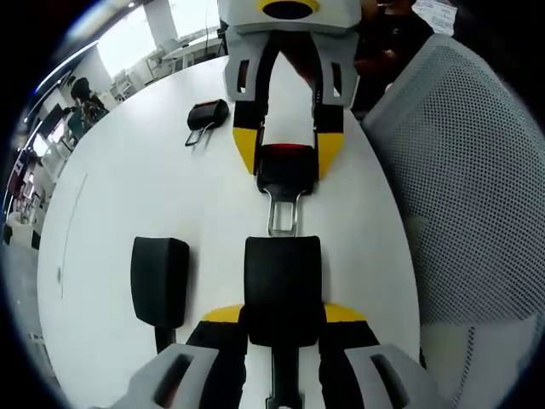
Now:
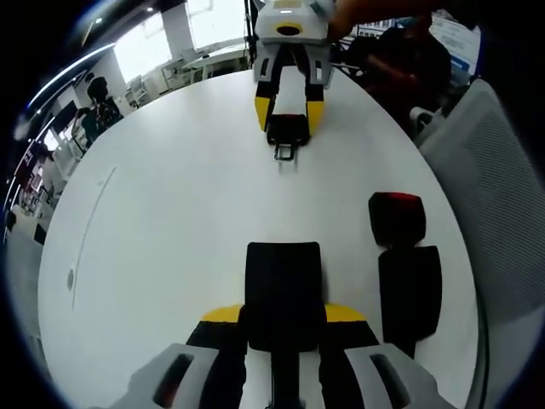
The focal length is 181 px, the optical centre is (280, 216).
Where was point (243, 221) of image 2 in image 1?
[152, 214]
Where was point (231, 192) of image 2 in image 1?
[150, 189]
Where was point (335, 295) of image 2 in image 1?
[207, 283]
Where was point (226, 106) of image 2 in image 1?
[172, 103]
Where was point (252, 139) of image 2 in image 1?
[178, 135]
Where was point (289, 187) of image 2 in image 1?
[189, 180]
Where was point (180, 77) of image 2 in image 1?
[165, 66]
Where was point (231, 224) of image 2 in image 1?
[145, 217]
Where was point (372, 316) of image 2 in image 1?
hidden
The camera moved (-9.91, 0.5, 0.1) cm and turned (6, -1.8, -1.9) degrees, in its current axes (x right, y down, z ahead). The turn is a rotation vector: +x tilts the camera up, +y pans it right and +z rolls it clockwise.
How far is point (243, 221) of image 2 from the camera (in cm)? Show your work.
Match in image 1: (152, 214)
Lens distortion: too large to triangulate
Estimated depth ≈ 16.2 cm
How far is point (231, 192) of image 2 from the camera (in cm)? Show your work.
Match in image 1: (150, 189)
Lens distortion: too large to triangulate
Estimated depth ≈ 18.0 cm
